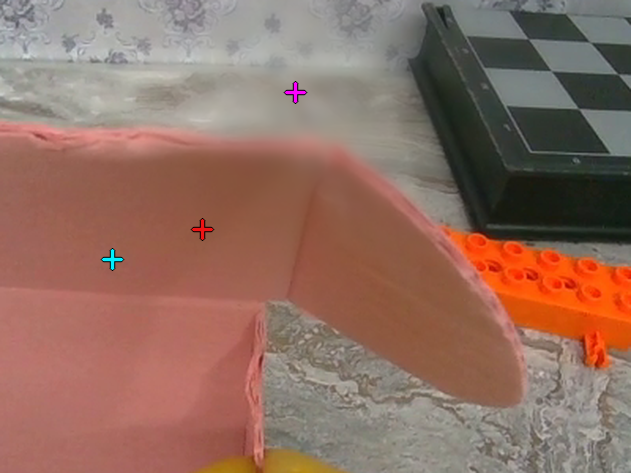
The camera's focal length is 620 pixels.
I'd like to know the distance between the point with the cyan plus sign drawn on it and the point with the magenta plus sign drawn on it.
32.2 centimeters
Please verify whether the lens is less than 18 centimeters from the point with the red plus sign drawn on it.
yep
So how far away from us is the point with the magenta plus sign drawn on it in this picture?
40.0 centimeters
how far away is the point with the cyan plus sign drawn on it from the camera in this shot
9.3 centimeters
